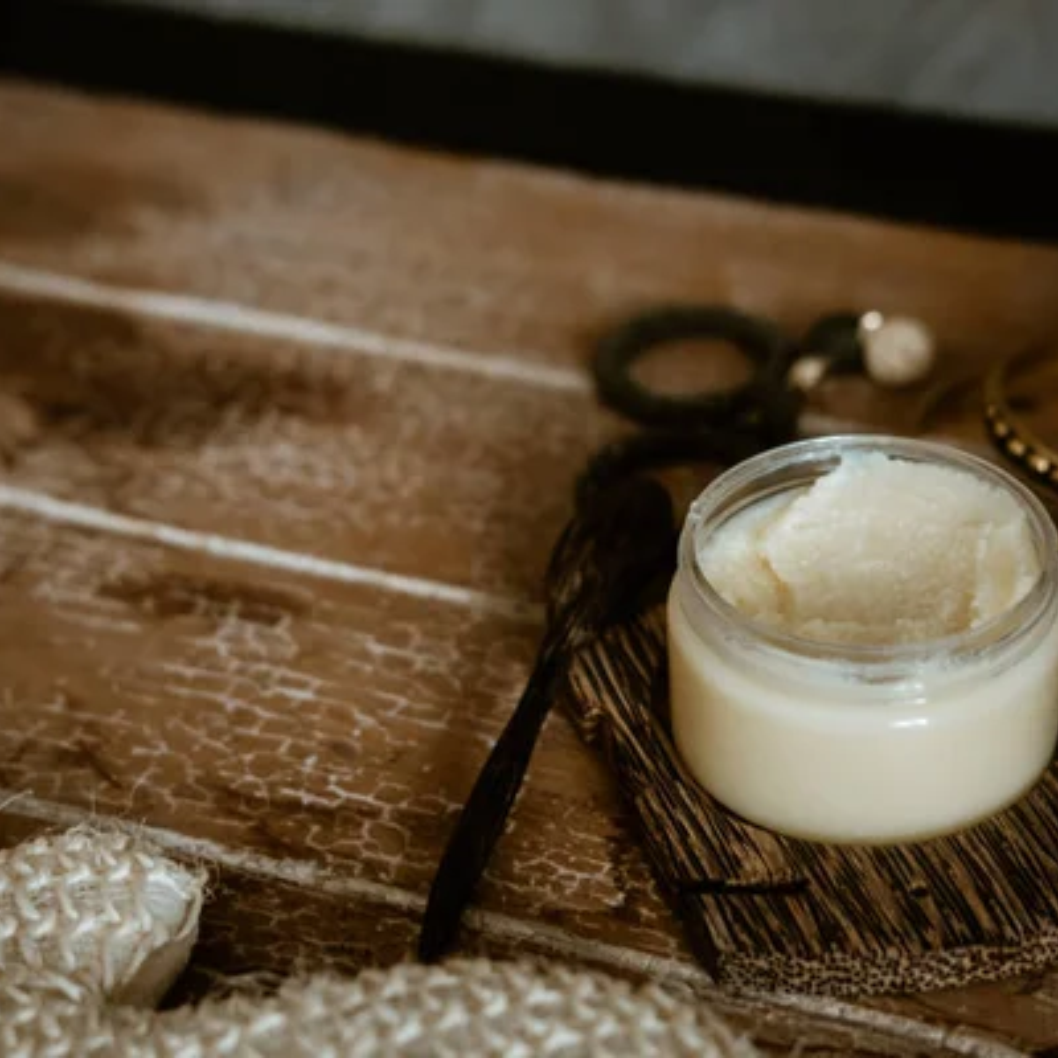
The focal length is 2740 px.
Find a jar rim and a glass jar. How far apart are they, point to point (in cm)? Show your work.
Jar rim: pixel (876, 651), depth ~ 46.4 cm
Glass jar: pixel (863, 696), depth ~ 46.9 cm
Gap in the image plane ~ 0.8 cm
Depth gap = 46.9 - 46.4 = 0.5 cm
Total distance = sqrt(gap in the image plane**2 + depth gap**2) = sqrt(0.8**2 + 0.5**2) = 0.9 cm
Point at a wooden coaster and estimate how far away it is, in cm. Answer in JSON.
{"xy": [882, 892], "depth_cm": 47.7}
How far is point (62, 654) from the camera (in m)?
0.563
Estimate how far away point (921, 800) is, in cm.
48.0
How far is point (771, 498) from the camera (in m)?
0.519
